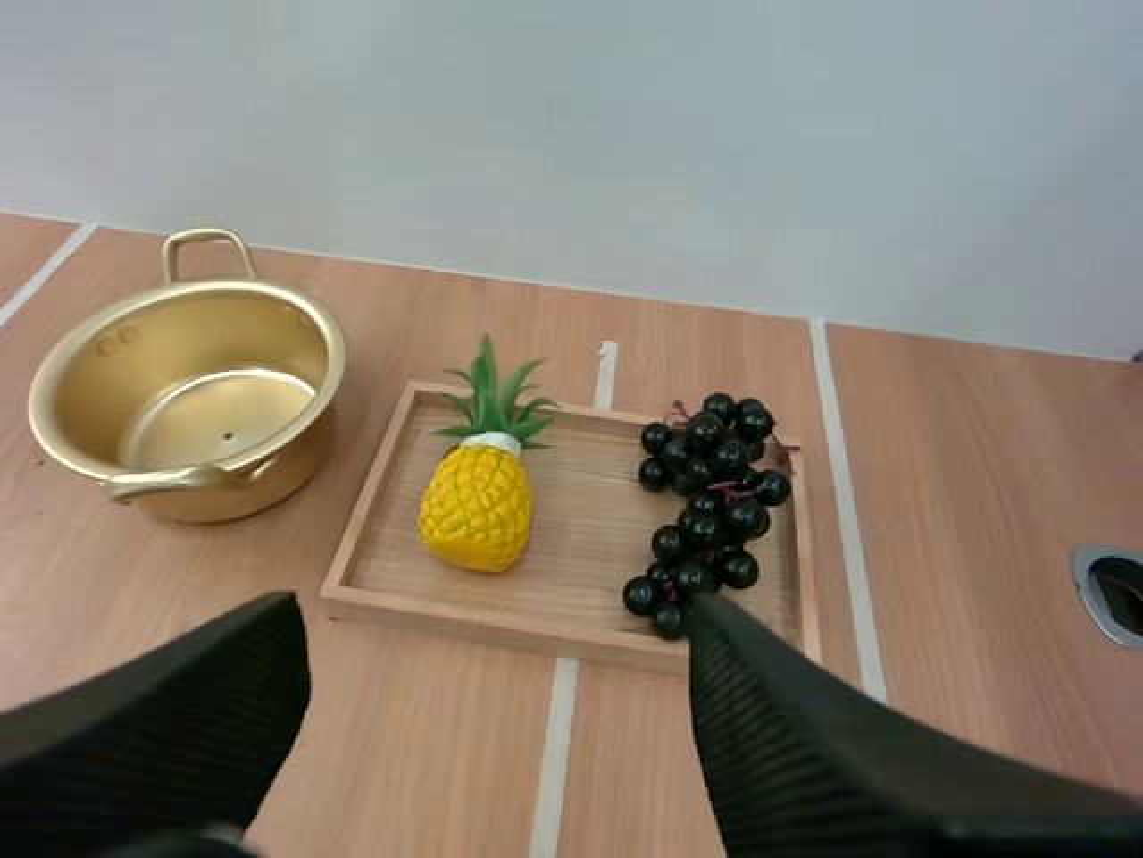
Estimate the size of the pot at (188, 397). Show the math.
Real size ≈ 16.0 cm
Opposite edges: (101, 311), (307, 477)
Size in pixels = sqrt((307 - 101)^2 + (477 - 311)^2) = 265 px
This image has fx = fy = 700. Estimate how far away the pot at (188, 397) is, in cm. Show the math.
Distance from the camera = focal length * real size / size in pixels = 700 * 16.0 / 265 = 42.3 cm
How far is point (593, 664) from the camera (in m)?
0.368
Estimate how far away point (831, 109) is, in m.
0.434
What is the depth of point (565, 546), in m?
0.404
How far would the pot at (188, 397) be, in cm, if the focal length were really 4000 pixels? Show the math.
Distance from the camera = focal length * real size / size in pixels = 4000 * 16.0 / 265 = 241.5 cm
